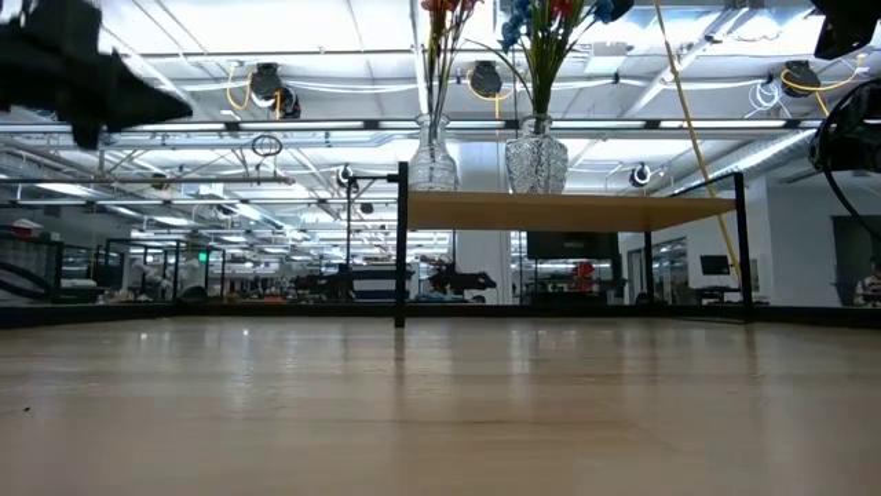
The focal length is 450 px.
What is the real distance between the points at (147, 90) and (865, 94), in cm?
76.9
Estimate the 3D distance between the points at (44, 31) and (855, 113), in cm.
83.9
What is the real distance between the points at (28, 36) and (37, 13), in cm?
2.2
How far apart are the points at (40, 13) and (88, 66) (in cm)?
10.6
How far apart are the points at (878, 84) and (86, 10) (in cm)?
77.3
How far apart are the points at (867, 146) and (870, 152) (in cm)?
0.9
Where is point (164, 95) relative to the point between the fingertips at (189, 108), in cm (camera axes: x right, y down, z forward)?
-1.1, -0.5, -2.3
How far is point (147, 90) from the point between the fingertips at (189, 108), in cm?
3.9
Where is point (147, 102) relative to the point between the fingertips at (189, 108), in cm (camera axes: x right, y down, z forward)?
-1.9, 0.6, -3.5
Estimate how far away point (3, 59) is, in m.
0.353
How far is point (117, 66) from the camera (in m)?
0.401
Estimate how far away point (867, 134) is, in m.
0.541
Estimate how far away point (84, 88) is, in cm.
35.1
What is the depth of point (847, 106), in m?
0.549
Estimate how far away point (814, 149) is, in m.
0.604
